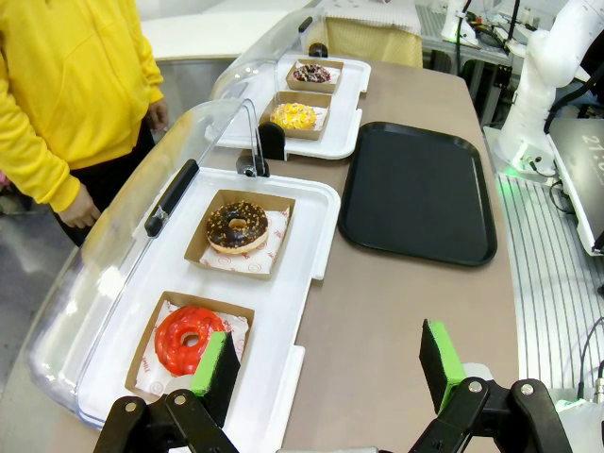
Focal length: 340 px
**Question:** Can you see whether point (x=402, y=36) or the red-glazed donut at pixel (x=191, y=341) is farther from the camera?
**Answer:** Point (x=402, y=36) is further.

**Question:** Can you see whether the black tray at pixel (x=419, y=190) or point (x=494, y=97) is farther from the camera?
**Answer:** Point (x=494, y=97) is further.

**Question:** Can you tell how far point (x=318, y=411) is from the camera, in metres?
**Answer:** 0.368 m from the camera.

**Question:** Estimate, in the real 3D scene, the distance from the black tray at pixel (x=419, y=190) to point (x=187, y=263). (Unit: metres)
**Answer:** Best guess: 0.418 m.

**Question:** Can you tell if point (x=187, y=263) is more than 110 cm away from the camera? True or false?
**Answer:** False.

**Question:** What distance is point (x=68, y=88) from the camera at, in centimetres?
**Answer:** Looks like 48.0 cm.

